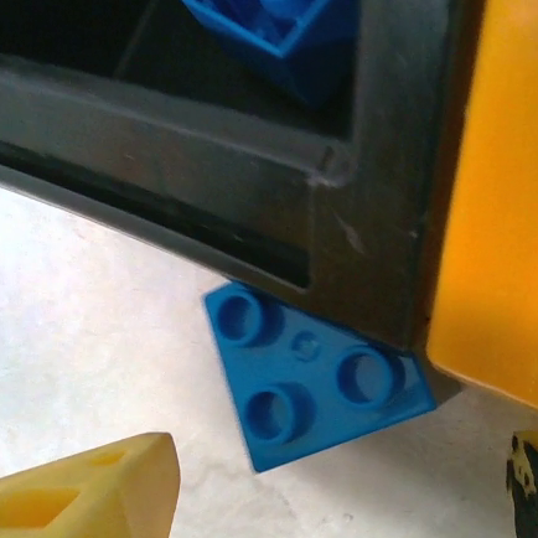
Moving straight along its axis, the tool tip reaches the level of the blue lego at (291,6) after 4.7 cm.
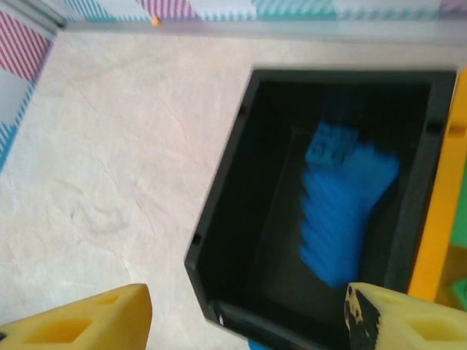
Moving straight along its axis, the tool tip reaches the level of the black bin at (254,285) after 11.5 cm.
